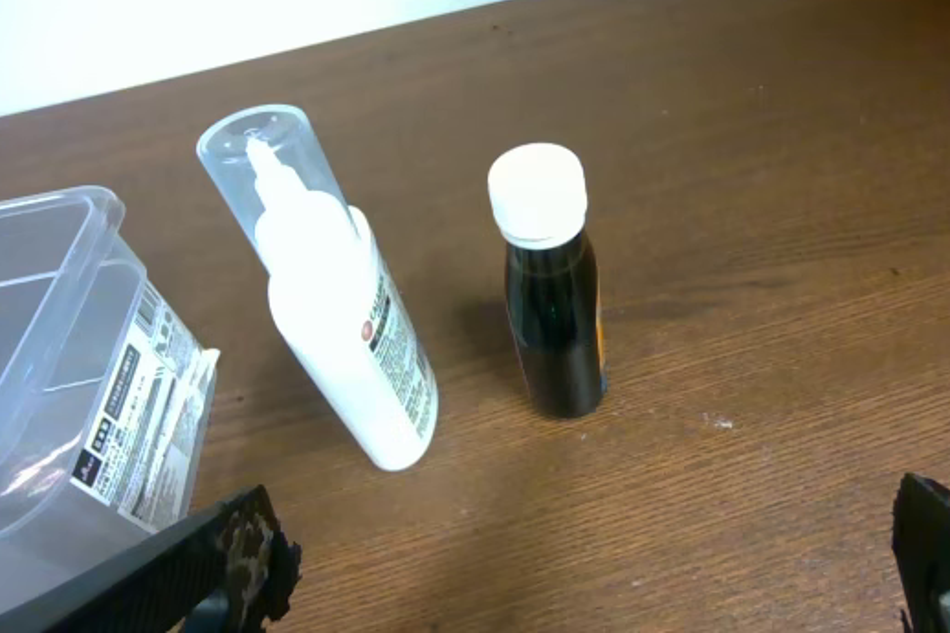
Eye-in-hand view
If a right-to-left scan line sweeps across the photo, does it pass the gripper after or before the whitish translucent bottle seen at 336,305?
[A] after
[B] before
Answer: [B]
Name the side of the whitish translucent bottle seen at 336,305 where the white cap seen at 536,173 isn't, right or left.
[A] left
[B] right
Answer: [A]
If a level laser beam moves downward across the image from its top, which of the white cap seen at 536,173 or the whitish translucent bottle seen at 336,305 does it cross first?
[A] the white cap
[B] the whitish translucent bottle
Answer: [A]
